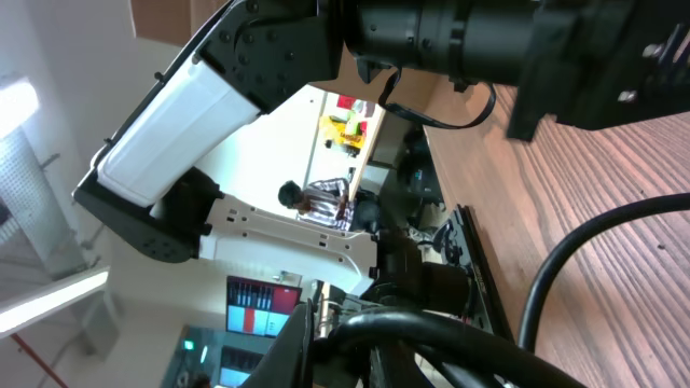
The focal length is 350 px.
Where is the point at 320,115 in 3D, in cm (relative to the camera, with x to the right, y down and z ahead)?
(-15.1, -57.0, 257.4)

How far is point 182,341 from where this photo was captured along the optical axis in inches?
130.96

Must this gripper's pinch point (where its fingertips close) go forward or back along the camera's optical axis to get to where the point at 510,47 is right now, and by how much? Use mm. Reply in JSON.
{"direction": "forward", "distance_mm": 63}

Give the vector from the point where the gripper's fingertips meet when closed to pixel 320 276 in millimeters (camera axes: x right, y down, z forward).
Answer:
(-23, 58, 297)

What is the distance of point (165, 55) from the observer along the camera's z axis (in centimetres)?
215.4

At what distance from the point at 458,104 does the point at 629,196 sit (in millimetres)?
430

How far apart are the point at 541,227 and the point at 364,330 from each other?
1.224 ft

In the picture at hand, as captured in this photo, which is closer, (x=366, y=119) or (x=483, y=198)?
(x=483, y=198)

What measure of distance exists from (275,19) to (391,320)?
169 millimetres

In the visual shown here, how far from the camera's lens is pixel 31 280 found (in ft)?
9.463

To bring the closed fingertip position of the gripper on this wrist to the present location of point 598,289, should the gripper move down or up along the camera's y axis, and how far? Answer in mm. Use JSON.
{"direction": "down", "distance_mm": 47}

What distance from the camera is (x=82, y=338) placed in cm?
344.7

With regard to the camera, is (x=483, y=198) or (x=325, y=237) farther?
(x=483, y=198)

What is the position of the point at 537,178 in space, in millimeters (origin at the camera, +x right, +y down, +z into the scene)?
(229, -17, 406)

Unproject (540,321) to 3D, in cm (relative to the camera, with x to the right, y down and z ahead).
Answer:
(20.1, 12.9, 34.9)

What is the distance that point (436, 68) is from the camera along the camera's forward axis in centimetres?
18.8

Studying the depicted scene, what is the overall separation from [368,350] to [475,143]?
56.1 cm

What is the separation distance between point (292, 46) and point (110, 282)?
3.966 m

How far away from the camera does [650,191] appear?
0.884ft

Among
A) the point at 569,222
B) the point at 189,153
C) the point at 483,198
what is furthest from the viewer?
the point at 483,198

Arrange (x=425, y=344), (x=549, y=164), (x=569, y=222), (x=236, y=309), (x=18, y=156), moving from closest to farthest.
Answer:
(x=425, y=344), (x=569, y=222), (x=549, y=164), (x=236, y=309), (x=18, y=156)

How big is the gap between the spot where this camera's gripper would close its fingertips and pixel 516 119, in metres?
0.121

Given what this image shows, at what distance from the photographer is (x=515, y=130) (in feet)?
0.525

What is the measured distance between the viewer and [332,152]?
2584 millimetres

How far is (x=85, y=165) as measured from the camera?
8.581 feet

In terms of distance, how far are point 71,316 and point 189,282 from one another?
1.169m

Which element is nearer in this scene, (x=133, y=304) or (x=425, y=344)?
(x=425, y=344)
